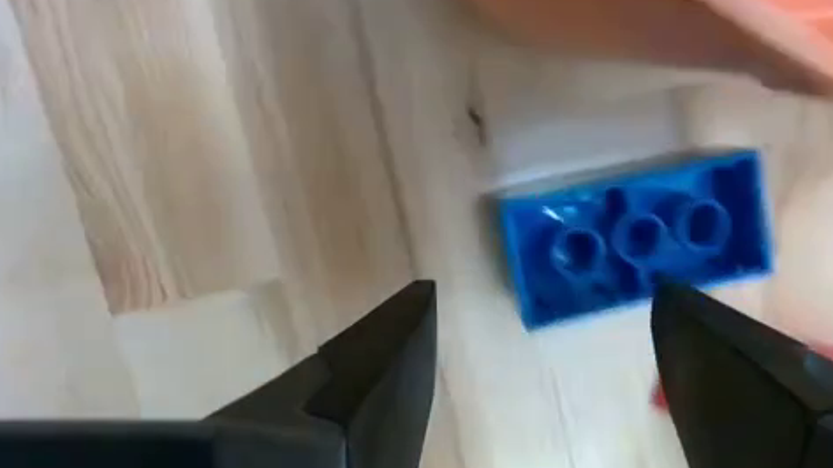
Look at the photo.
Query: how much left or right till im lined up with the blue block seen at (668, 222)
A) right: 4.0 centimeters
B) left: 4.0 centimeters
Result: A
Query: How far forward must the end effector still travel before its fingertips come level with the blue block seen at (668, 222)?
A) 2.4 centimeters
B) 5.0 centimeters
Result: B
